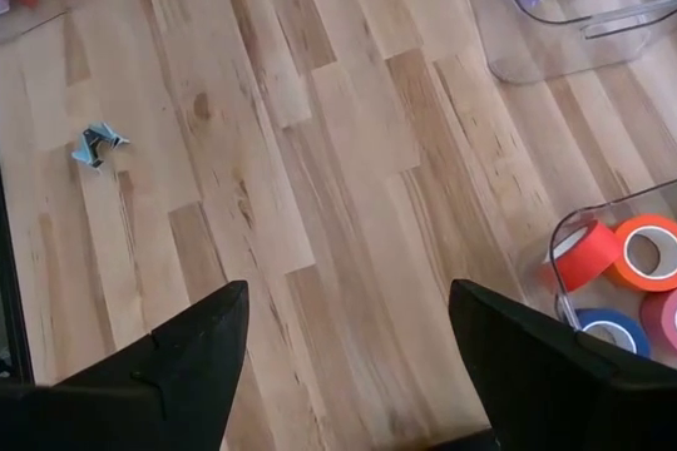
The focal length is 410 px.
Q1. To grab the orange tape roll at 658,229, do I steer left or right?
A1. right

Q2. How far into the scene is the orange tape roll at 658,229, counting from the camera?
A2. 12.8 inches

